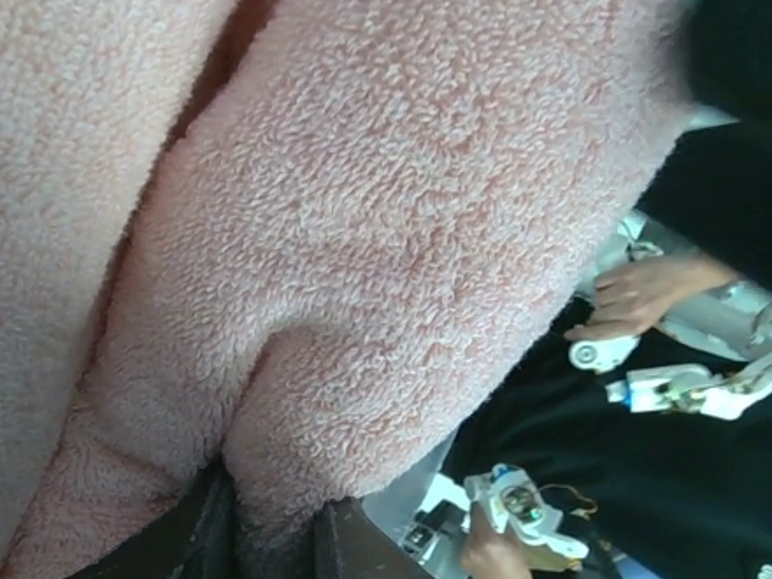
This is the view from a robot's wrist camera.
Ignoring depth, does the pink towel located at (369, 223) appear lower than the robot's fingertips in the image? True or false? False.
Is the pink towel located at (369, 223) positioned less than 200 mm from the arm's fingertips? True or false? True.
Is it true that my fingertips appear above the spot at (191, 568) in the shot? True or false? True.
